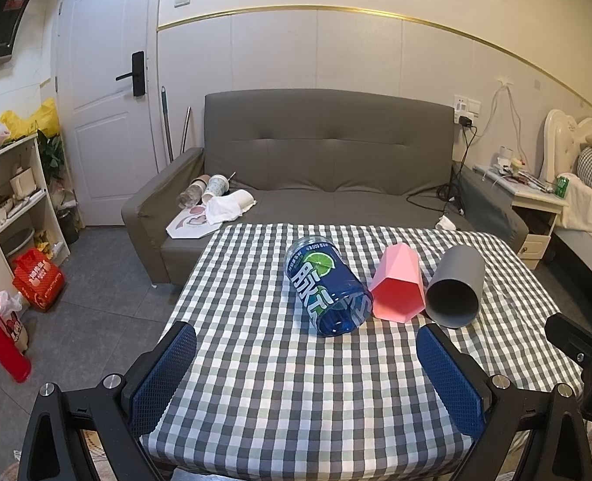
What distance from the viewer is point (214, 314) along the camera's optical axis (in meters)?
0.302

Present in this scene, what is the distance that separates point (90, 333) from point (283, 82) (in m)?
1.377

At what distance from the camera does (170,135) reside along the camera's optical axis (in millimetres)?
1212

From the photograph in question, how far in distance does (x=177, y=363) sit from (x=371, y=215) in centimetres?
93.7

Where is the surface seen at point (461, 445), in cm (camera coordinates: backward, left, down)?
(-15.1, -14.5, 18.1)

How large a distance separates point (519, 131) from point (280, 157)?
1.358 metres

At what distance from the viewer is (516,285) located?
329mm

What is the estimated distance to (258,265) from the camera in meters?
0.384

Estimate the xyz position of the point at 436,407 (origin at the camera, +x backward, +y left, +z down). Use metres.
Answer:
(-0.191, -0.130, 0.156)

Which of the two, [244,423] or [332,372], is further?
[332,372]

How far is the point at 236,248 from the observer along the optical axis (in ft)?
1.385

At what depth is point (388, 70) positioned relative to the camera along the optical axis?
1.003 m

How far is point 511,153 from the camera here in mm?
1023

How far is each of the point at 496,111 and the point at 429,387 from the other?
148.7 cm

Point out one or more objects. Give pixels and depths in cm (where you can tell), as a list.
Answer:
- pink faceted cup [399,283]: 26.8 cm
- grey sofa [329,155]: 111.1 cm
- blue printed cup [325,283]: 25.8 cm
- checked tablecloth [298,386]: 22.4 cm
- grey round cup [456,288]

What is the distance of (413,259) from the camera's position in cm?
31.0

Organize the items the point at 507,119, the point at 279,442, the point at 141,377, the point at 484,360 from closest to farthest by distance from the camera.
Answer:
the point at 141,377, the point at 279,442, the point at 484,360, the point at 507,119

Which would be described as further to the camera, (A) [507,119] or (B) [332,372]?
(A) [507,119]
